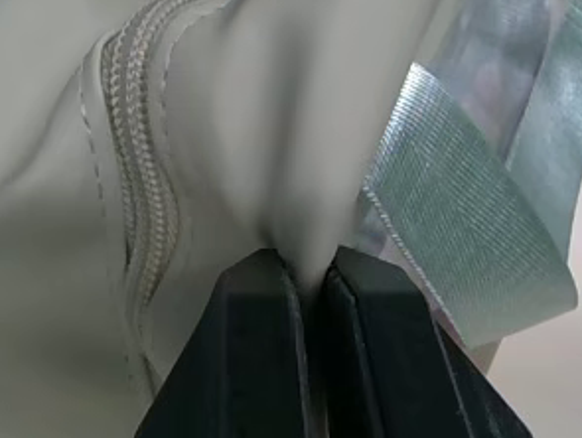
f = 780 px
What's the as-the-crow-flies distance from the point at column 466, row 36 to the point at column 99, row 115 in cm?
6.3 cm.

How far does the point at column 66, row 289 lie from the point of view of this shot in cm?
12.0 cm.

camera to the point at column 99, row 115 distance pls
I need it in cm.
11.0 cm.

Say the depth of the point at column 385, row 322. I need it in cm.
7.5 cm.

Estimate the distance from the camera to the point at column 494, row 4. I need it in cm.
13.8 cm.

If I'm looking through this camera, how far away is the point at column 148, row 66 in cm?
10.7 cm.

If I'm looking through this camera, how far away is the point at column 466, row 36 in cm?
13.2 cm.

